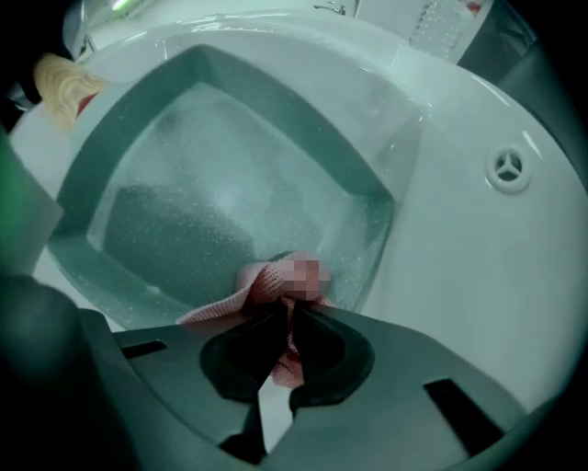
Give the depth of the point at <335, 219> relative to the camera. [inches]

4.9 in.

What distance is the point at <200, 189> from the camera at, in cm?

8.0 cm.

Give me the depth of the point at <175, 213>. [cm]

7.4 cm.

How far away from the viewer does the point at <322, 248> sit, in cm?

12.1 cm.

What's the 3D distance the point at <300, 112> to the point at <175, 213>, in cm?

10.8 cm.

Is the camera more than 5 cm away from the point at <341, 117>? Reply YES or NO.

YES.

